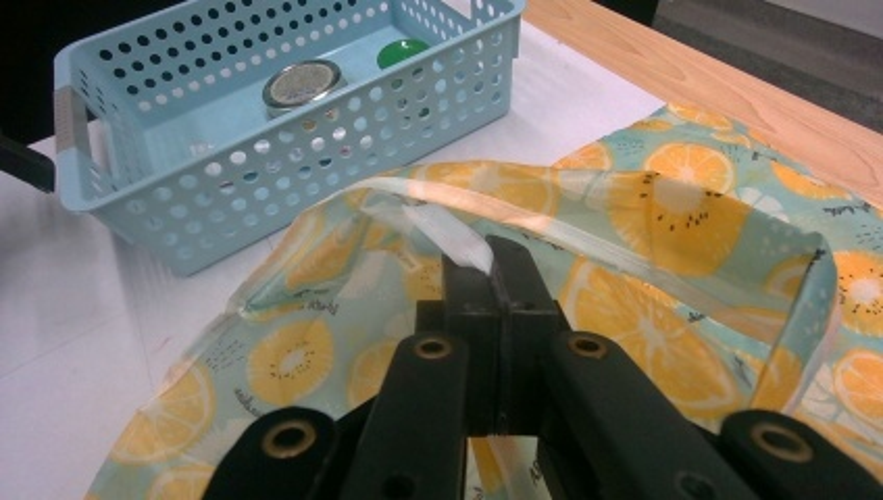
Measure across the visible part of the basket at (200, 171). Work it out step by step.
Physical size: about 25.0 cm
Opposite edges: (57, 137), (455, 137)
Size in pixels = 455 - 57 = 398 px
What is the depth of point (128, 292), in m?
0.299
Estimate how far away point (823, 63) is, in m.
1.291
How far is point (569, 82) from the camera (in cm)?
36.8
